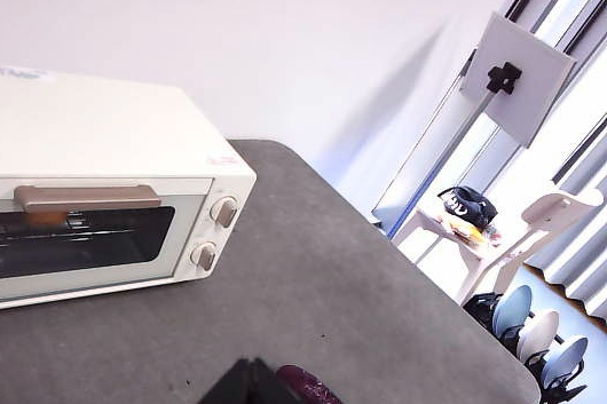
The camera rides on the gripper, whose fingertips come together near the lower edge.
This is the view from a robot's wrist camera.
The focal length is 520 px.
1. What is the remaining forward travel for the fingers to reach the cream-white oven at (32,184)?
~35.3 centimetres
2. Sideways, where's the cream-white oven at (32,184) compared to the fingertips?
left: 19.2 centimetres
